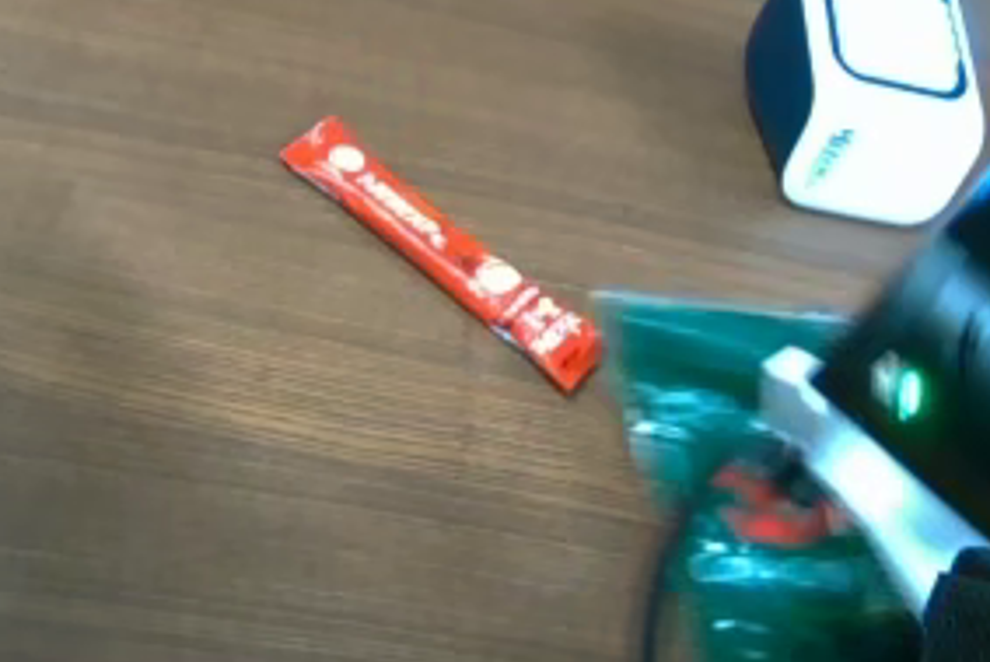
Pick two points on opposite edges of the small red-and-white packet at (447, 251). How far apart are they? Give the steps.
Physical span ~ 15.1 cm
Edges: (306, 137), (592, 369)
Span in the image = sqrt((592 - 306)**2 + (369 - 137)**2) = 368 px
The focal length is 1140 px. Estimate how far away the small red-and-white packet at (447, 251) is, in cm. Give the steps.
Distance from the camera = focal length * physical span / span in the image = 1140 * 15.1 / 368 = 46.8 cm
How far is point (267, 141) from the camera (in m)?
0.49
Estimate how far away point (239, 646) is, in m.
0.33
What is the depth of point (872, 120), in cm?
51.4
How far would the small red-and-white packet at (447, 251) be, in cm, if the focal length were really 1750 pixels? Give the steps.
Distance from the camera = focal length * physical span / span in the image = 1750 * 15.1 / 368 = 71.8 cm
